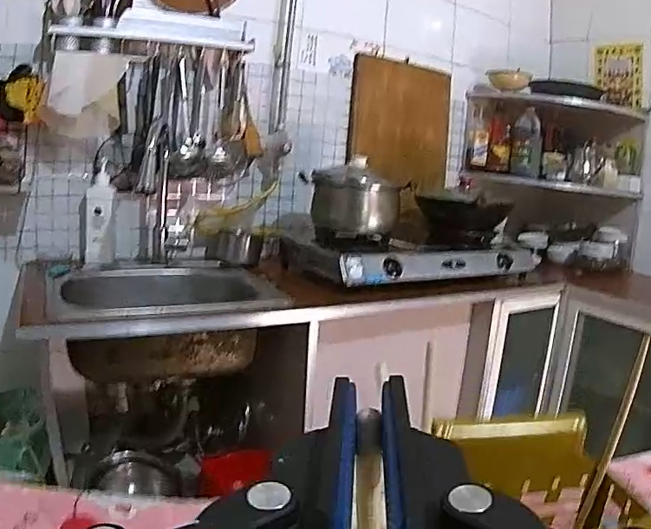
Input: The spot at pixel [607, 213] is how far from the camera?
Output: 200.4 cm
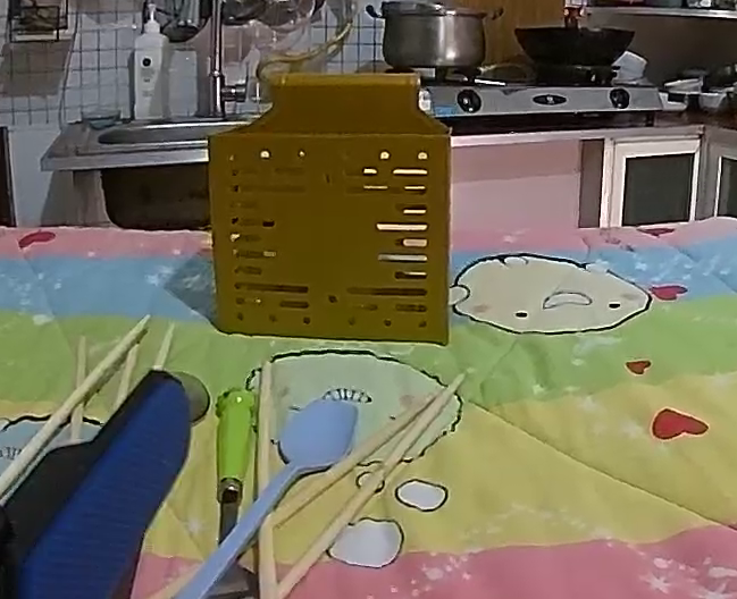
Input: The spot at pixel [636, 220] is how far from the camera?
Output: 161.0 cm
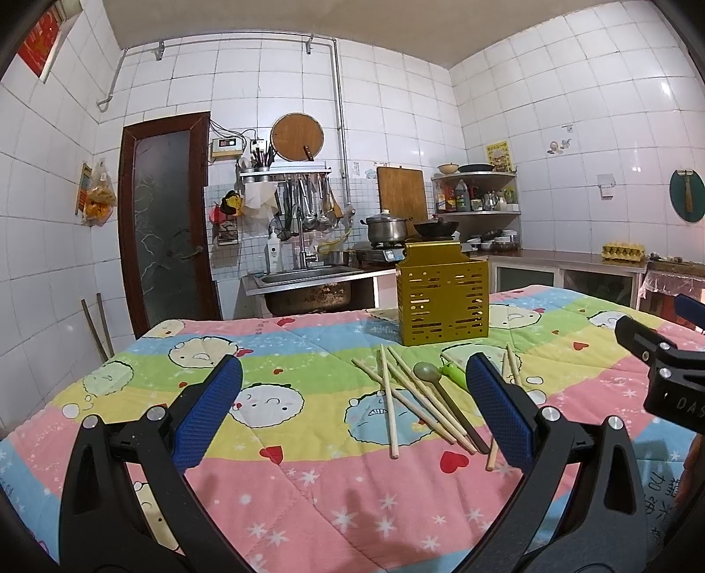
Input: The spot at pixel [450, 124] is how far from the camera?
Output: 219.4 cm
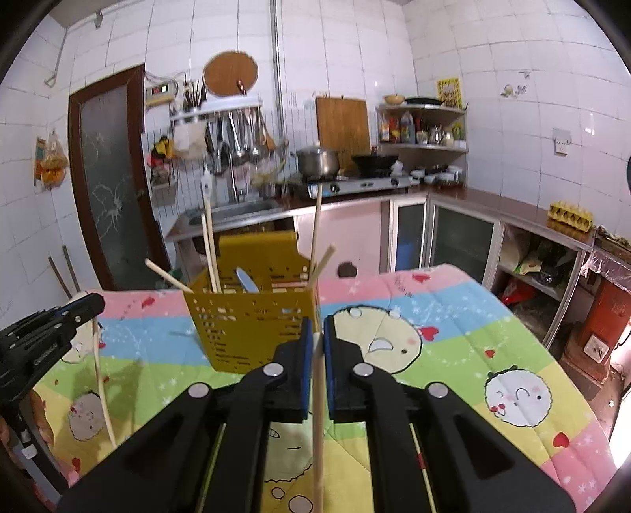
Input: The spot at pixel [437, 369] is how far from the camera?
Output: 25.3 cm
